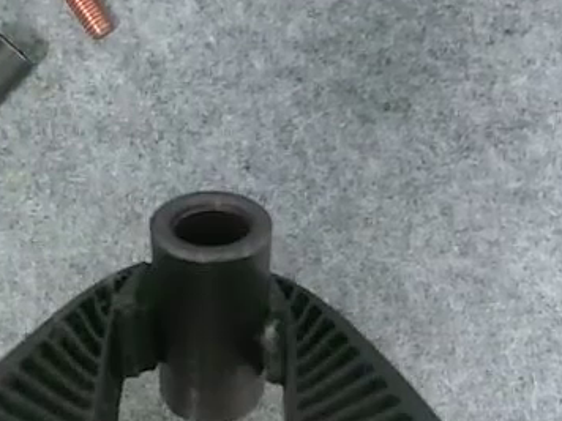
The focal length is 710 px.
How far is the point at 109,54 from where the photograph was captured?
0.831 ft

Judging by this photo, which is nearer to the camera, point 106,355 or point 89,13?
point 106,355

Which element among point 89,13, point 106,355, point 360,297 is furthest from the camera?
point 360,297

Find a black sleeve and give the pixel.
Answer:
[210, 245]

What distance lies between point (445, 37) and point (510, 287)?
0.100m

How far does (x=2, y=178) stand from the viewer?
250 millimetres

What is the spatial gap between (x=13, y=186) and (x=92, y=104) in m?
0.041

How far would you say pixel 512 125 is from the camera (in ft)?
0.913

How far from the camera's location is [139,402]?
0.856 ft

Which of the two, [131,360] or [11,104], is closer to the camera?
[131,360]

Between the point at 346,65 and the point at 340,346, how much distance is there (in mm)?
172

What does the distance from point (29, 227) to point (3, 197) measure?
1.4 centimetres

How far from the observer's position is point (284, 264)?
0.877 feet

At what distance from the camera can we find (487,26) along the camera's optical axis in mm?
275

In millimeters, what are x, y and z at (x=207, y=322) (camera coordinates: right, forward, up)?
(-12, 119, -19)

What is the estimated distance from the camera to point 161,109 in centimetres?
25.7

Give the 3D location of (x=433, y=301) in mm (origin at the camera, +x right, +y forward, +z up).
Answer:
(58, 277, -35)

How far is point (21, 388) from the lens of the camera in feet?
0.322
